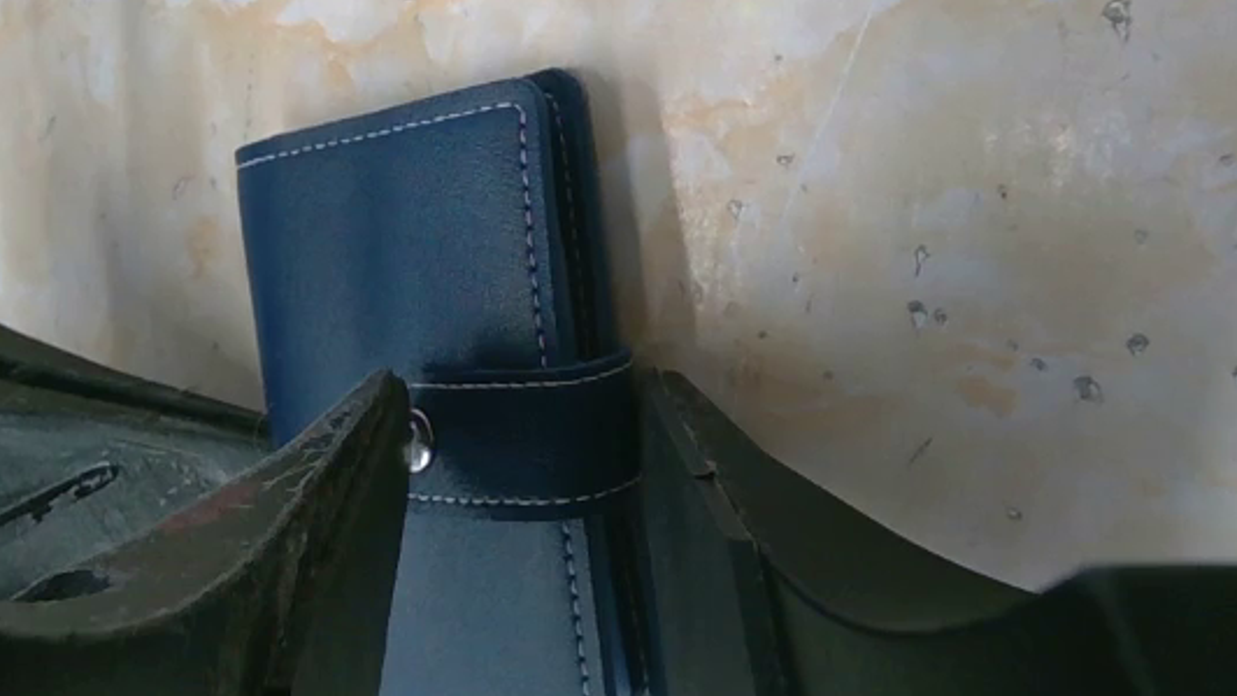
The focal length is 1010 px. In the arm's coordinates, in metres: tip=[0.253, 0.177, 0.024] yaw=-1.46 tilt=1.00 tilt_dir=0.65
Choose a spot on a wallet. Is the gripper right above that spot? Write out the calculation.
Wallet: pixel (422, 219)
Spot straight below the gripper: (529, 389)
Offset right in the picture ≈ -0.020 m
Offset up in the picture ≈ 0.024 m
Picture right, in the arm's axes = (cos(yaw), sin(yaw)) = (cos(-1.46), sin(-1.46)) = (0.111, -0.994)
Picture up, in the arm's axes = (-sin(yaw), cos(yaw)) = (0.994, 0.111)
Move = offset right × picture right + offset up × picture up = -0.020 × (0.111, -0.994) + 0.024 × (0.994, 0.111) = (0.022, 0.023) m
Goal = tip + move = (0.253, 0.177) + (0.022, 0.023) = (0.275, 0.200) m
Distance to move = √(0.022² + 0.023²) = 0.032 m
Lined up (within 0.02 m)? 0.032 ≥ 0.02, so no
